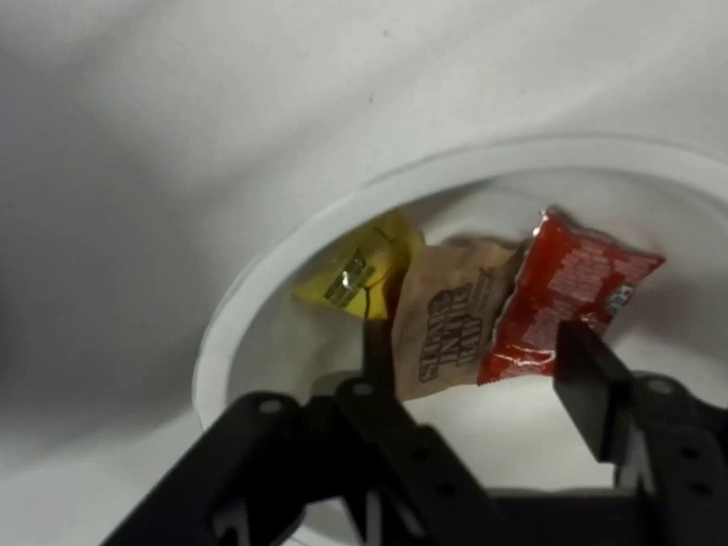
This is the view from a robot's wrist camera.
[request] How far from the red sachet @ 565,286 is the brown sachet @ 449,323?
(A) 7 centimetres
(B) 2 centimetres
(C) 4 centimetres
(D) 14 centimetres
[reply] (C) 4 centimetres
[request] distance camera the brown sachet @ 449,323
(A) 18 centimetres
(B) 37 centimetres
[reply] (A) 18 centimetres
[request] Report the depth value at the red sachet @ 565,286.
(A) 31 centimetres
(B) 10 centimetres
(C) 18 centimetres
(D) 54 centimetres
[reply] (C) 18 centimetres
[request] Guess how far the yellow sachet @ 365,265 is from the lens.
(A) 17 centimetres
(B) 8 centimetres
(C) 6 centimetres
(D) 11 centimetres
[reply] (A) 17 centimetres
